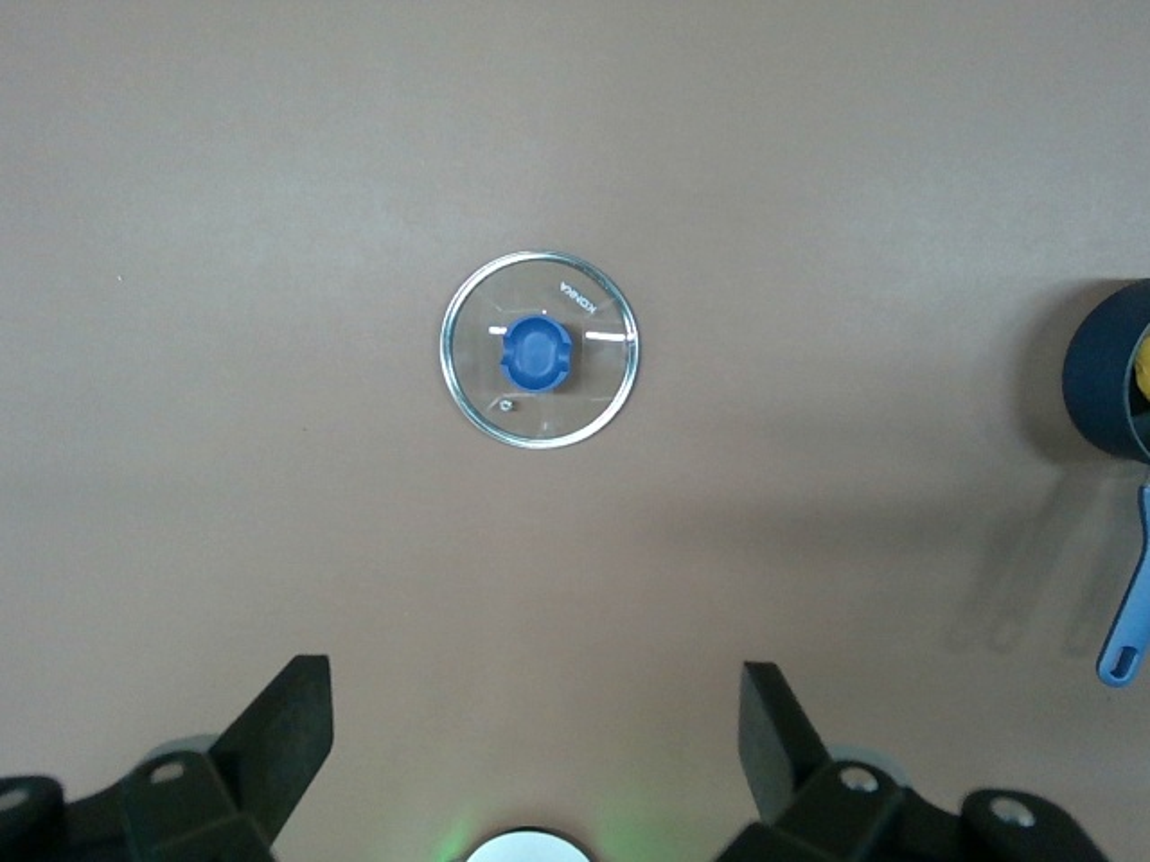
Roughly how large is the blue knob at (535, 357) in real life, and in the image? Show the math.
Actual size ≈ 6.0 cm
Opposite edges: (535, 315), (535, 390)
Apparent size = 390 - 315 = 75 px
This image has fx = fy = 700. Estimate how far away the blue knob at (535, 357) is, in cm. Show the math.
Depth = focal length · actual size / apparent size = 700 · 6.0 / 75 = 56.0 cm
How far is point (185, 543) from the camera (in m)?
0.653
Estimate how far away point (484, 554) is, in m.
0.650
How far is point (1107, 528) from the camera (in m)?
0.635
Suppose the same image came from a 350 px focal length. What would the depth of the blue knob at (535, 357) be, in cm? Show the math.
Depth = focal length · actual size / apparent size = 350 · 6.0 / 75 = 28.0 cm
